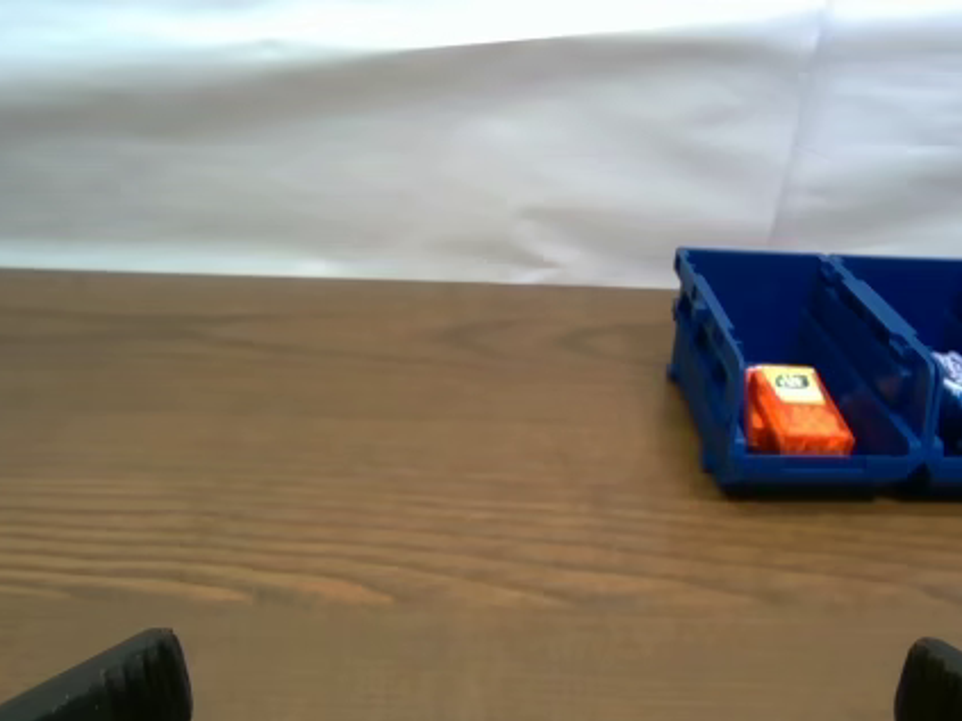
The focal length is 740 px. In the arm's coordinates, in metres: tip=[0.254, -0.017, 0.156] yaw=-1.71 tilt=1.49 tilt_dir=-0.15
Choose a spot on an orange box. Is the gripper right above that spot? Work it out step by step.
Orange box: pixel (794, 419)
Spot straight below the gripper: below the picture
Offset right in the picture ≈ 0.126 m
Offset up in the picture ≈ 0.261 m
Picture right, in the arm's axes = (cos(yaw), sin(yaw)) = (cos(-1.71), sin(-1.71)) = (-0.139, -0.990)
Picture up, in the arm's axes = (-sin(yaw), cos(yaw)) = (0.990, -0.139)
Move = offset right * picture right + offset up * picture up = 0.126 * (-0.139, -0.990) + 0.261 * (0.990, -0.139) = (0.241, -0.161) m
New position = tip + move = (0.254, -0.017) + (0.241, -0.161) = (0.495, -0.178) m
Length of the move = sqrt(0.241^2 + (-0.161)^2) = 0.290 m
Lined up (within 0.02 m)? 0.290 >= 0.02, so no
